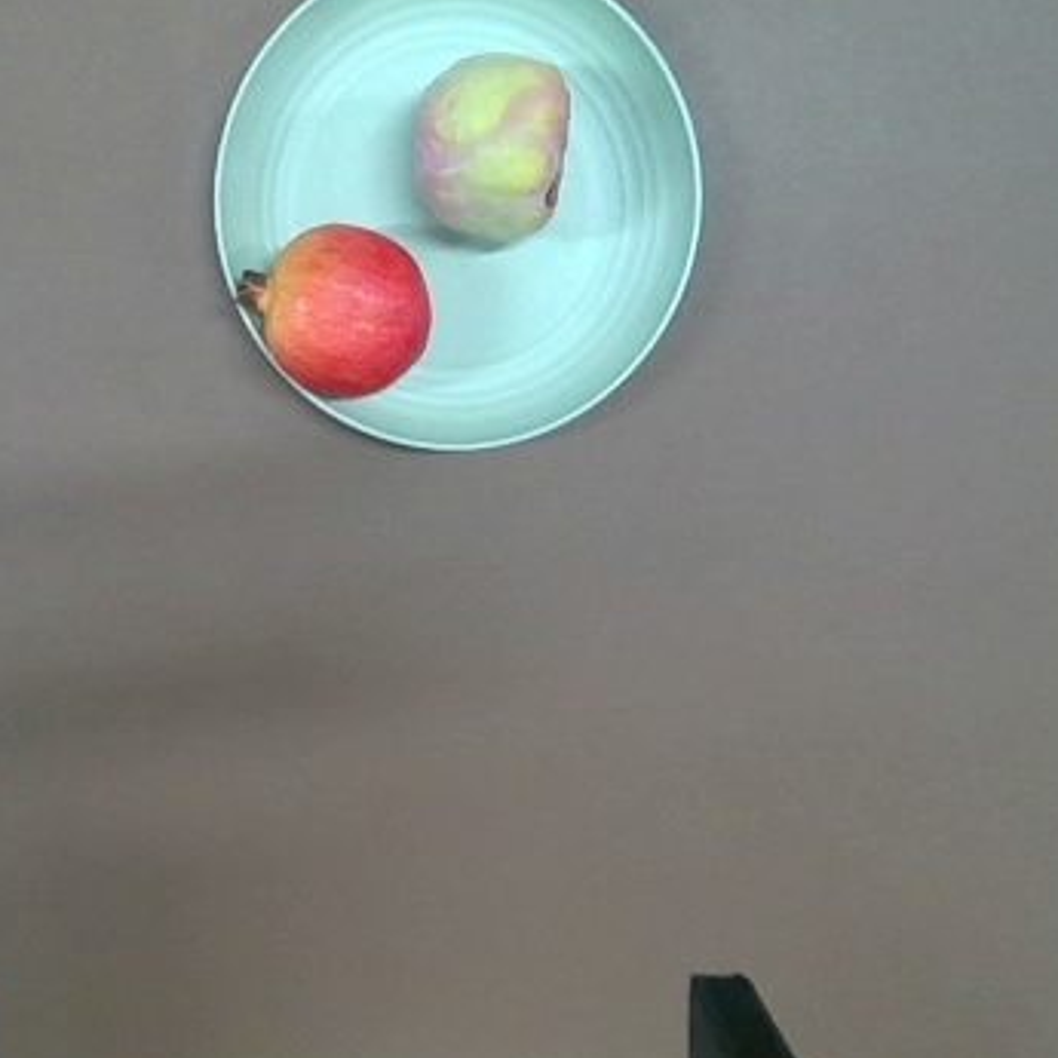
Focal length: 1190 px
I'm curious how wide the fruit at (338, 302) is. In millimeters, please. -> 74 mm
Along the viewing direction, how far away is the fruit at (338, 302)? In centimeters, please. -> 51.0 cm
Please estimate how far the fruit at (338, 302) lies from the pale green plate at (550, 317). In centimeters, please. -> 11.9 cm
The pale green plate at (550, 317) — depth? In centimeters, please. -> 57.7 cm
